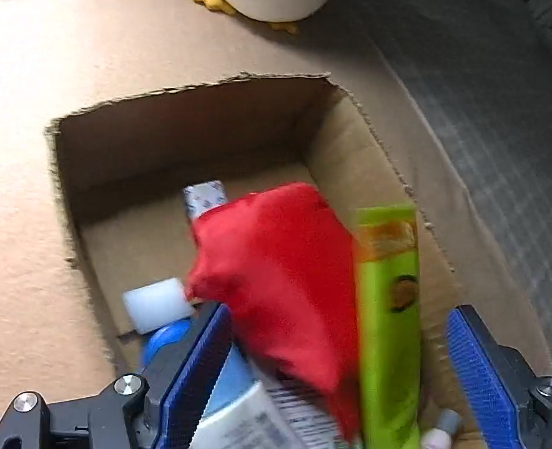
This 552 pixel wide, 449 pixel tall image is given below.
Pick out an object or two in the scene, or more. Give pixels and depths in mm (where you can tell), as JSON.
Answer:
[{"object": "white block", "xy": [153, 303], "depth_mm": 167}, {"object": "lime-green tube", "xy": [389, 341], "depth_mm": 171}, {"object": "small pinkish bottle", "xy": [438, 441], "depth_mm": 195}, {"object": "blue cap", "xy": [170, 337]}, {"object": "red cloth pouch", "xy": [275, 278], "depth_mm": 160}, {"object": "open cardboard box", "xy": [189, 127], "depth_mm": 196}]

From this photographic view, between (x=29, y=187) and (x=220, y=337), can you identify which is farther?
(x=29, y=187)

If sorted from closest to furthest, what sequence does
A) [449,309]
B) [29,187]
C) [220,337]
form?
[220,337], [29,187], [449,309]

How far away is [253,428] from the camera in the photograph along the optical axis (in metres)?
0.142

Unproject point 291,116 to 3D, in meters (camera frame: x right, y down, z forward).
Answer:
(0.009, -0.068, 0.237)

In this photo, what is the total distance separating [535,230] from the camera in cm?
38.4

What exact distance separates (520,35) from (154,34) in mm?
926

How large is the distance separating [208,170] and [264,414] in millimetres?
141

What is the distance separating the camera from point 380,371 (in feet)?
0.552

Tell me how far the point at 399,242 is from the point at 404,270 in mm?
14

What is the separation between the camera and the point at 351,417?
0.153m

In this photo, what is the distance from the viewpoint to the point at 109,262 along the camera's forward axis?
18.4 centimetres

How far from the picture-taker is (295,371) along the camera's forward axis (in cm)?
15.1

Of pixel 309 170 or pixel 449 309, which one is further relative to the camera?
pixel 309 170

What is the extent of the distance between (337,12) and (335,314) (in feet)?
1.132

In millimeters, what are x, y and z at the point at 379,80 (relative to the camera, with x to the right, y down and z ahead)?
(99, -141, 349)

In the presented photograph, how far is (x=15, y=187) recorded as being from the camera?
18.0 cm

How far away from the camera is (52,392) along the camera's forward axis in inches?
5.99
